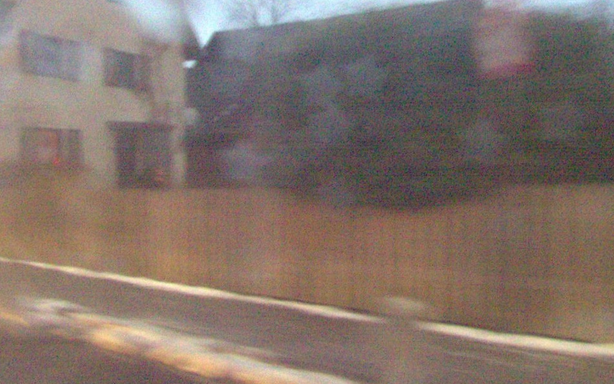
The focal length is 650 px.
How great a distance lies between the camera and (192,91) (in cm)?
2878

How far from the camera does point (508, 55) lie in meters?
5.41

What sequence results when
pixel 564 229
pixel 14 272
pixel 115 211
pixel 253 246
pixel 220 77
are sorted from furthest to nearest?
1. pixel 220 77
2. pixel 14 272
3. pixel 115 211
4. pixel 253 246
5. pixel 564 229

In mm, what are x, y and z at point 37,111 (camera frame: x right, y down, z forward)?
(-7610, -2212, 18060)

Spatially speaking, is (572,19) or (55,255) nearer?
(572,19)

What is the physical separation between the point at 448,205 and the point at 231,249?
10.0ft

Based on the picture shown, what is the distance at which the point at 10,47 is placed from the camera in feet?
56.9

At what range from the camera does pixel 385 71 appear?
5981 mm

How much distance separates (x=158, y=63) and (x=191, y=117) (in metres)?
2.29

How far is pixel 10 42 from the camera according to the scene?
17298 millimetres

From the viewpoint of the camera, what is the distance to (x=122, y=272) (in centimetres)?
912

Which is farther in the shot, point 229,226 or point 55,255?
point 55,255

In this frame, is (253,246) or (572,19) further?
(253,246)

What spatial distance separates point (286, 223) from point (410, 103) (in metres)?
2.02

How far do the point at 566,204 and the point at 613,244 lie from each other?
0.60m

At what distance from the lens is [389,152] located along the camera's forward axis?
6.00 metres

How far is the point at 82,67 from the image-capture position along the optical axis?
63.8ft

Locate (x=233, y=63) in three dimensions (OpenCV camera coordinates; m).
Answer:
(-3.39, -5.69, 29.36)

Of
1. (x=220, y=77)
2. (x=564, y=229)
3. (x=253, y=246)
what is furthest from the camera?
(x=220, y=77)

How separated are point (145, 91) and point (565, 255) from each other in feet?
60.5

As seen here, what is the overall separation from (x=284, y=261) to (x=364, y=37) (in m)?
2.49

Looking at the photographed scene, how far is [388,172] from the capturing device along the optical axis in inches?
236

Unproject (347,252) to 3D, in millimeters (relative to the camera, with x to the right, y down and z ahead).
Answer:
(409, 596, 6558)
